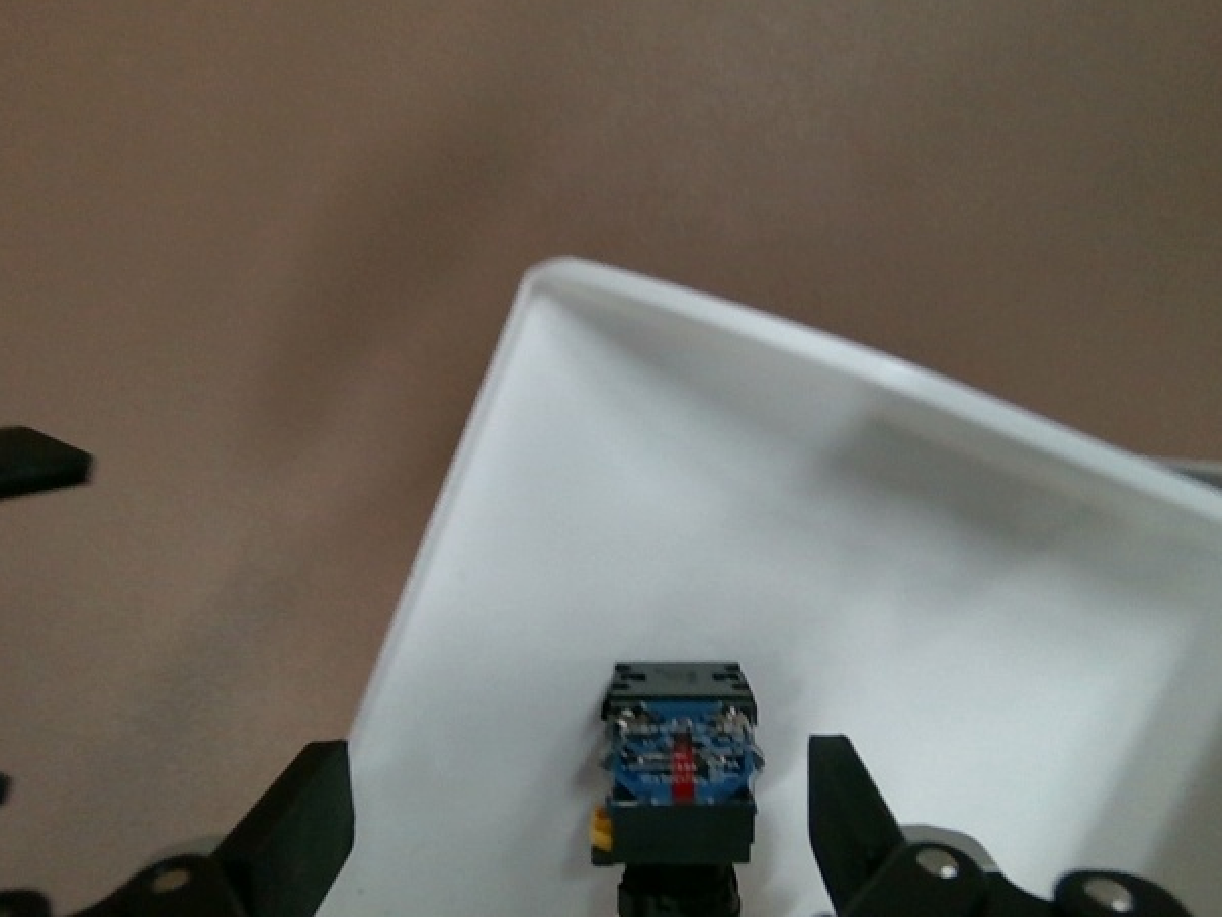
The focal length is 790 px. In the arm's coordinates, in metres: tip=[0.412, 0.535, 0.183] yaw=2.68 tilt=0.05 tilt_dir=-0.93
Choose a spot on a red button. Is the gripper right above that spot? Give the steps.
Red button: at (678, 776)
Where the gripper would land: (596, 678)
Gap right in the picture ≈ 0.021 m
Gap up in the picture ≈ -0.014 m
Picture right, in the arm's axes = (cos(yaw), sin(yaw)) = (cos(2.68), sin(2.68)) = (-0.895, 0.445)
Picture up, in the arm's axes = (-sin(yaw), cos(yaw)) = (-0.445, -0.895)
Move = gap right × picture right + gap up × picture up = 0.021 × (-0.895, 0.445) + (-0.014) × (-0.445, -0.895) = (-0.013, 0.022) m
Goal = tip + move = (0.412, 0.535) + (-0.013, 0.022) = (0.399, 0.557) m
Length of the move = √((-0.013)² + 0.022²) = 0.026 m
Lined up (within 0.02 m)? 0.026 ≥ 0.02, so no
